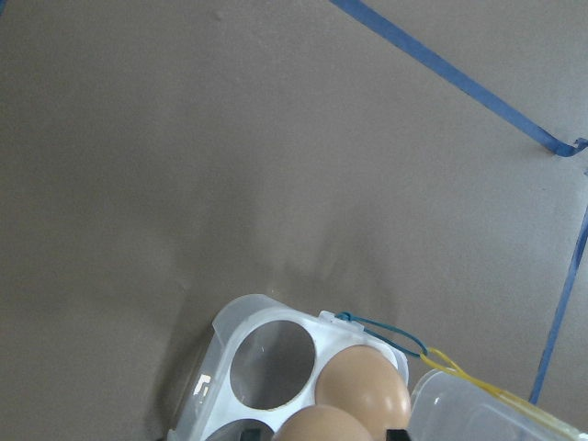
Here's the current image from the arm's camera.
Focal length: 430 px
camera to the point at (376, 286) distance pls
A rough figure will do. 257 mm
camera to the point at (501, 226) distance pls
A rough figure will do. 301 mm
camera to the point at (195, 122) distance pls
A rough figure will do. 201 mm
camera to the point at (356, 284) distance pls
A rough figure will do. 250 mm
